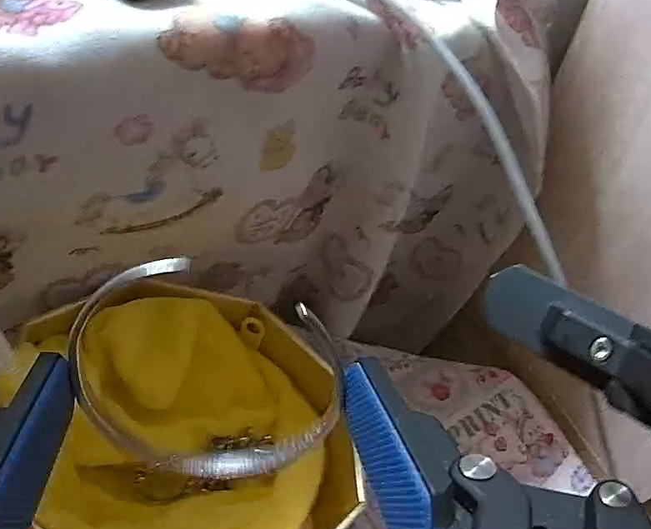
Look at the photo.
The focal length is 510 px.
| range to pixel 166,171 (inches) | 5.6 |
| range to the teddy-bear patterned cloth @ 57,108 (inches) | 4.2 |
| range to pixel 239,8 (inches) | 5.1 |
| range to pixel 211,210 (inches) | 6.6 |
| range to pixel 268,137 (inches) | 6.3 |
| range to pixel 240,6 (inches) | 5.1 |
